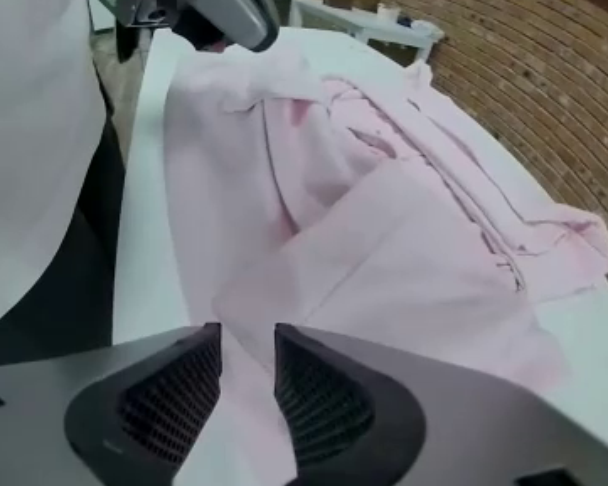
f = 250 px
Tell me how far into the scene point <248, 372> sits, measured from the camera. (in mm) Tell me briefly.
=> Its depth is about 129 millimeters.
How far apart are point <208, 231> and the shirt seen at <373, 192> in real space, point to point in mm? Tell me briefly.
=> My estimate is 141 millimeters.
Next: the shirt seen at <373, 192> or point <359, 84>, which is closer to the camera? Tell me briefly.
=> The shirt seen at <373, 192> is closest.
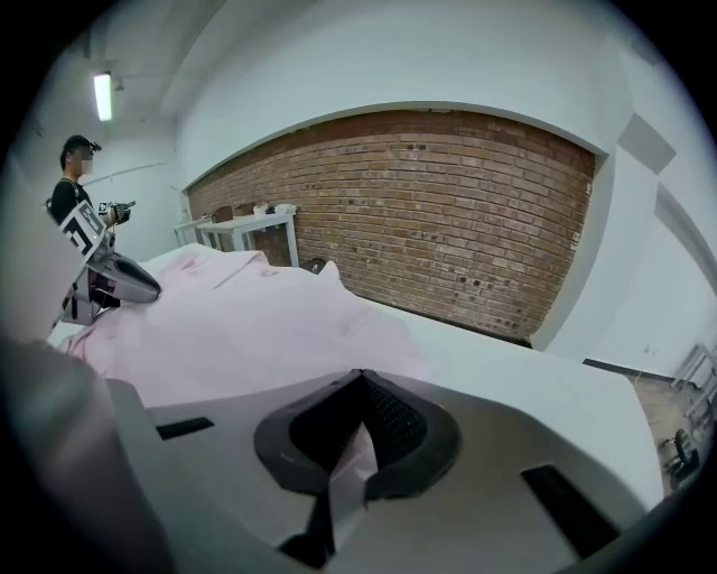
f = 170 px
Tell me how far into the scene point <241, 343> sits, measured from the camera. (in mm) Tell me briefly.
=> Its depth is about 136 millimeters.
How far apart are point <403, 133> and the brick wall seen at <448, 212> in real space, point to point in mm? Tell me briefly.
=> My estimate is 541 millimeters.
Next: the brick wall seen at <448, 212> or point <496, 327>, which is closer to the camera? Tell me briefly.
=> The brick wall seen at <448, 212> is closest.
